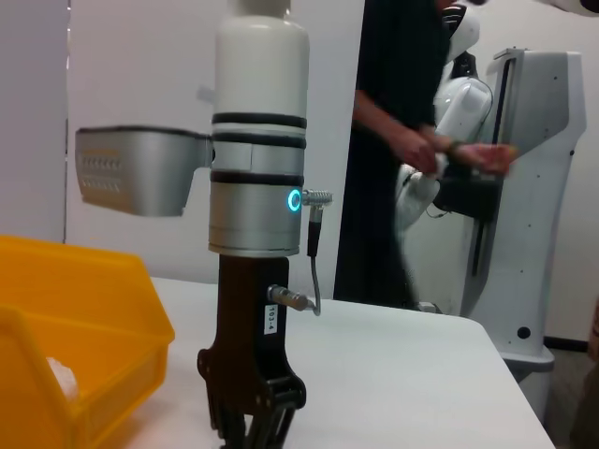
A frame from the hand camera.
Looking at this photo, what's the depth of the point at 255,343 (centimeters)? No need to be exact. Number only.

33

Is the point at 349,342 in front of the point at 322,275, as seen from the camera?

yes

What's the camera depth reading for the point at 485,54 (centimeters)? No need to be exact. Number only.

265

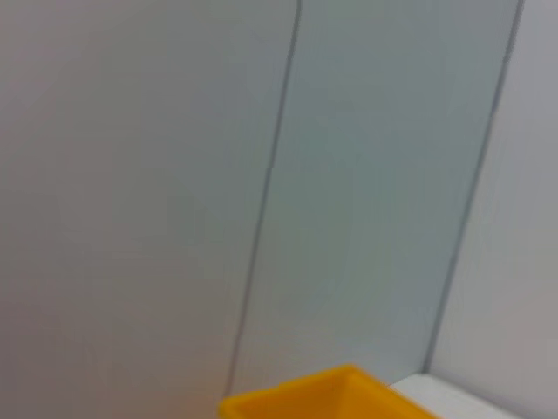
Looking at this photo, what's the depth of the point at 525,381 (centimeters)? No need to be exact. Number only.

70

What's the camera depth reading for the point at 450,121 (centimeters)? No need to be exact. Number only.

62

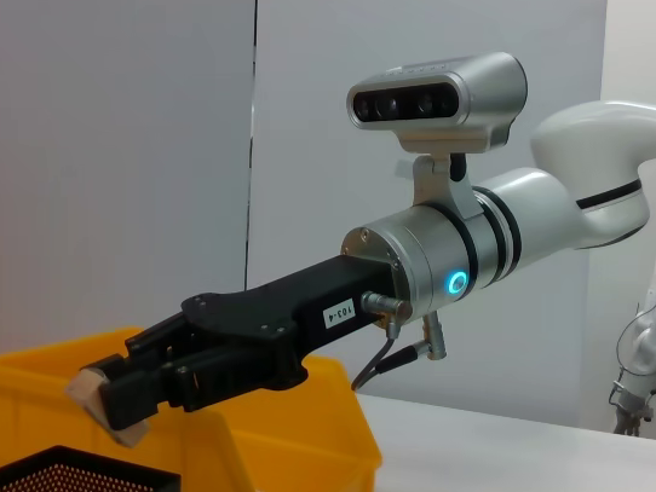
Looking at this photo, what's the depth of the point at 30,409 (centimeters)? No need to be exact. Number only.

44

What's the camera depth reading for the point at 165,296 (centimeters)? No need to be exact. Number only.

76

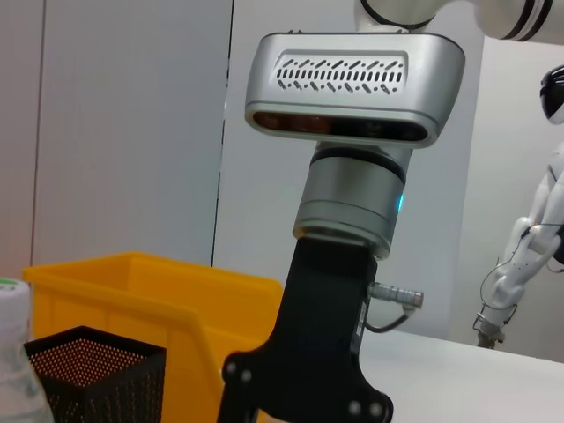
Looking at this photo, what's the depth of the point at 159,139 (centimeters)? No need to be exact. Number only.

75

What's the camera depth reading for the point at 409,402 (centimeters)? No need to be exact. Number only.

56

